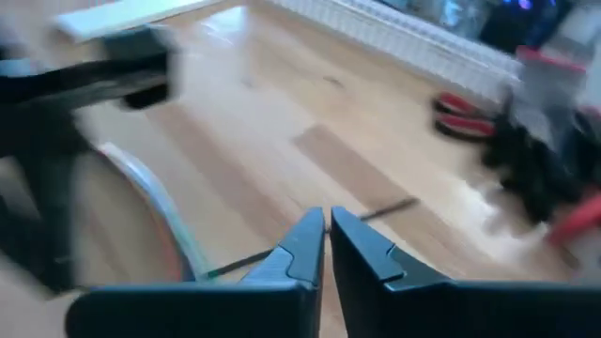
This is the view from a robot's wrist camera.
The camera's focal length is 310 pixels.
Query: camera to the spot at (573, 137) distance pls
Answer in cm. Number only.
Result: 33.2
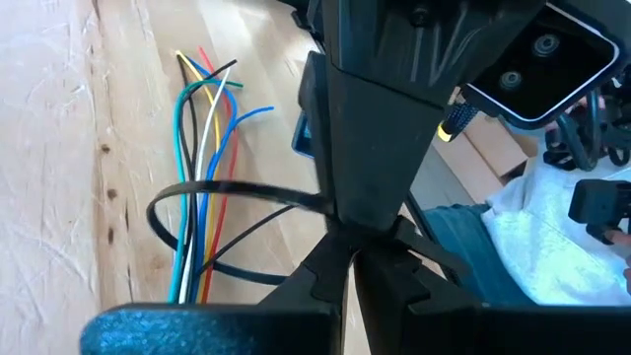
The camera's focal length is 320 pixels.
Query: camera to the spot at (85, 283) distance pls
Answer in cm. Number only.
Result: 12.9
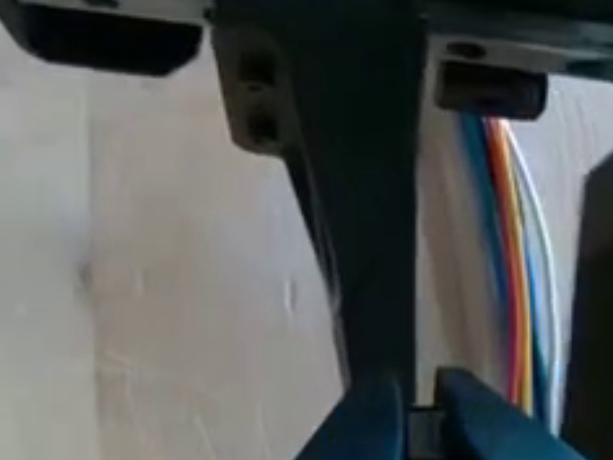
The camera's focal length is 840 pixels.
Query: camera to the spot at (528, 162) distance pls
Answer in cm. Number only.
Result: 25.8
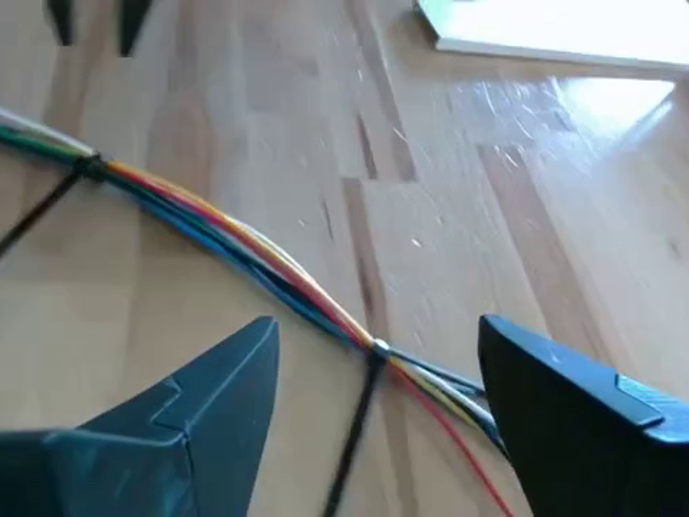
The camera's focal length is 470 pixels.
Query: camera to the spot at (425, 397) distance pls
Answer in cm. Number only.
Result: 18.1
